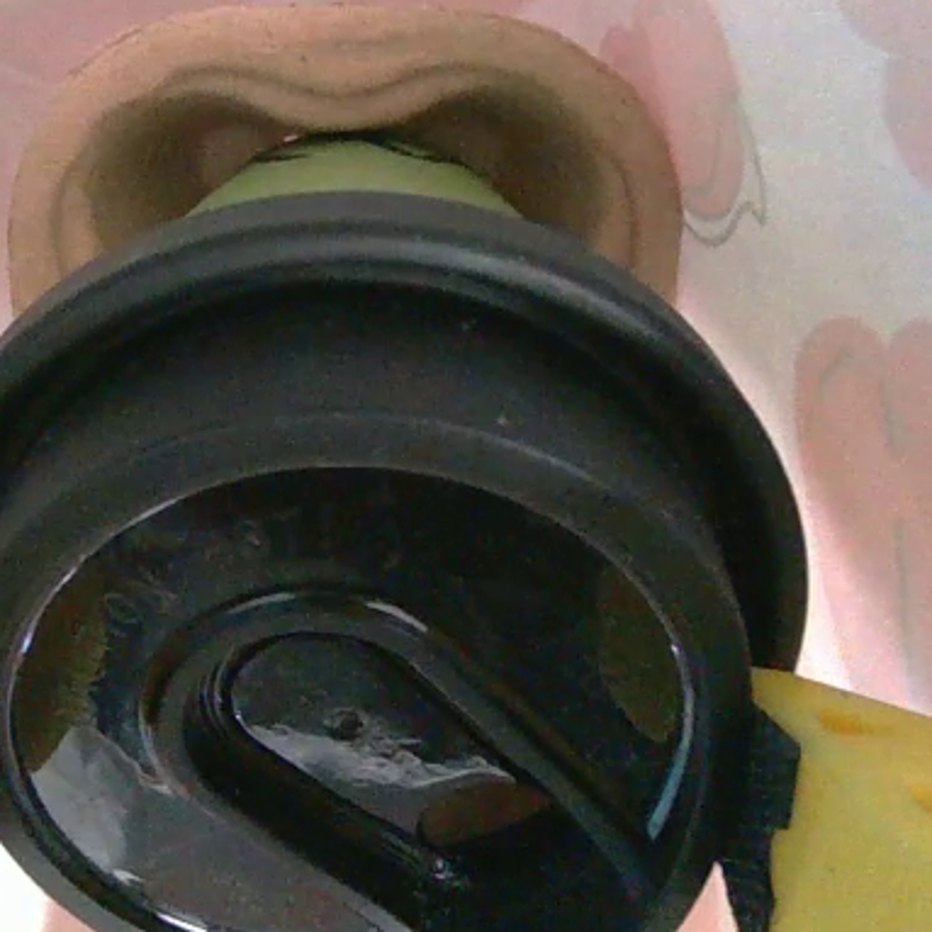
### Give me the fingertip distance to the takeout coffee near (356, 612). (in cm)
The fingertips are 2.4 cm from the takeout coffee near (356, 612).

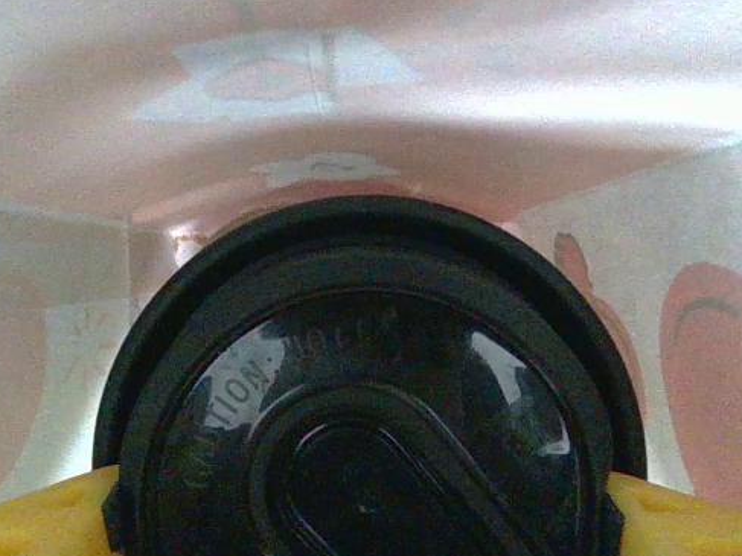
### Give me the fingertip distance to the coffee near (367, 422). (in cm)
The fingertips are 2.0 cm from the coffee near (367, 422).

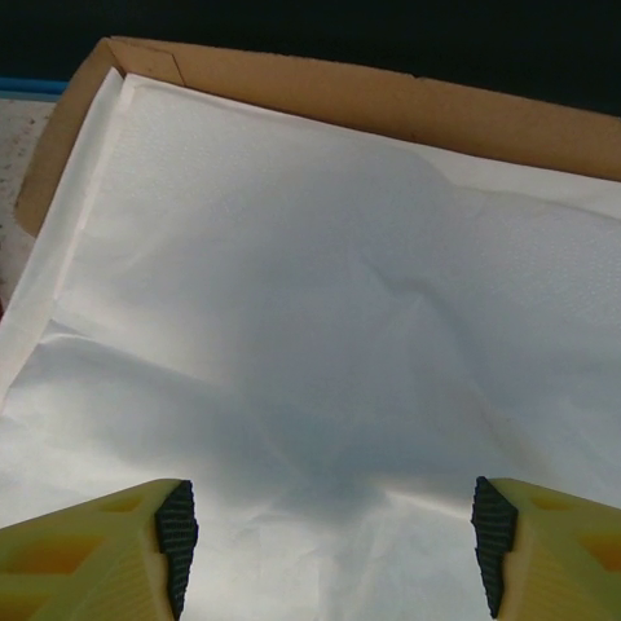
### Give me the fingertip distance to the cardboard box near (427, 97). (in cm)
The fingertips are 11.6 cm from the cardboard box near (427, 97).

